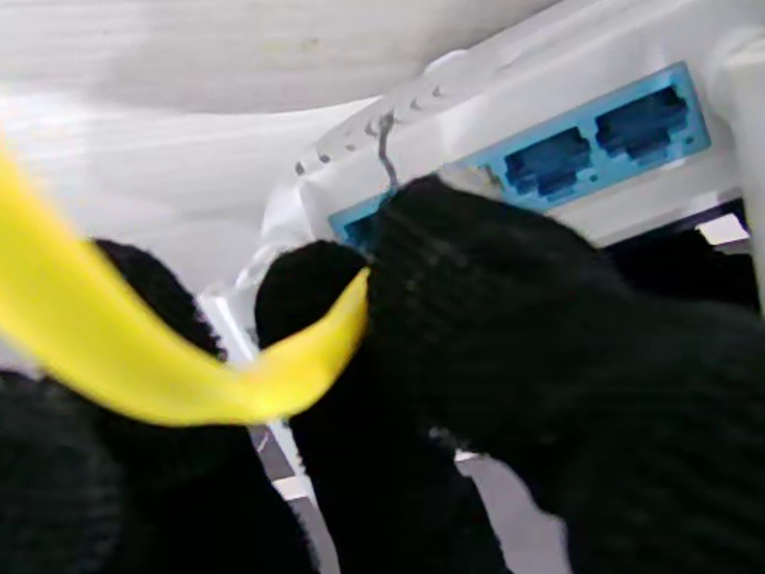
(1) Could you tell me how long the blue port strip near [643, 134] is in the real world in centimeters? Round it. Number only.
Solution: 3
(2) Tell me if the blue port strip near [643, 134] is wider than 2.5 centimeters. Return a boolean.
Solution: False
